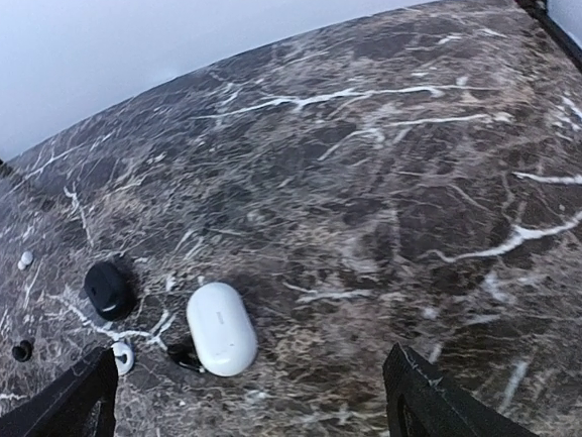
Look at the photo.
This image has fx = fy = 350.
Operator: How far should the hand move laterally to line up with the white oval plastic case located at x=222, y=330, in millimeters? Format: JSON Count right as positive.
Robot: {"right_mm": -17}
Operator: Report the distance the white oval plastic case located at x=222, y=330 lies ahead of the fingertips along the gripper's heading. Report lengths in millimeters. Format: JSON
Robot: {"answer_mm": 86}
